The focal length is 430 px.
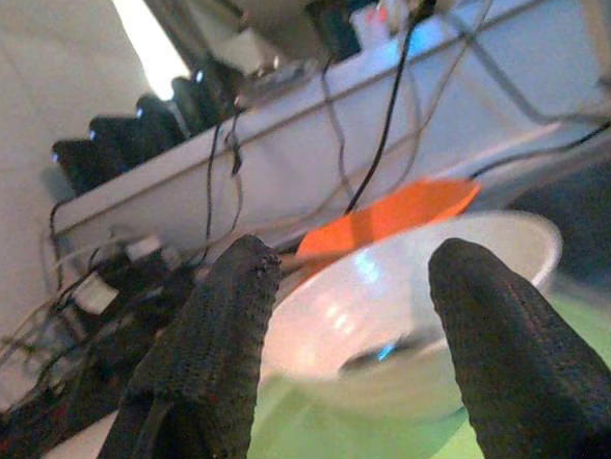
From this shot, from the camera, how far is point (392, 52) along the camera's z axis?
55.2cm

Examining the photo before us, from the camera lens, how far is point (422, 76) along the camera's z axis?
56.4 centimetres

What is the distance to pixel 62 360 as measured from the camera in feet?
1.72

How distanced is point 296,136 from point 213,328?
571mm

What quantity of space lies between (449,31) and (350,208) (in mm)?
266

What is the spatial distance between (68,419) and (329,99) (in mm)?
486

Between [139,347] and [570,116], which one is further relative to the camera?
[570,116]

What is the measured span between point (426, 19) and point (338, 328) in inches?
18.48

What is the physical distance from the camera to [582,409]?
54 mm

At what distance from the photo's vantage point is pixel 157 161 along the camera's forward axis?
66.9cm

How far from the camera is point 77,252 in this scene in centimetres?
71.2

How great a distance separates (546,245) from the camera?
0.18 m

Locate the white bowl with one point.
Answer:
(419,295)

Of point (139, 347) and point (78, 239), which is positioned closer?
point (139, 347)

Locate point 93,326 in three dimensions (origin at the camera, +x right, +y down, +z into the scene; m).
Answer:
(-0.302, 0.138, 0.603)

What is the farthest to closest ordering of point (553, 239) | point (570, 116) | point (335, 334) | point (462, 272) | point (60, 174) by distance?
point (60, 174) → point (570, 116) → point (335, 334) → point (553, 239) → point (462, 272)

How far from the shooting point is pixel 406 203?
1.575ft

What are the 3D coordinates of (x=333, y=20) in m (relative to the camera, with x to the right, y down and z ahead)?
(0.043, -0.325, 0.651)
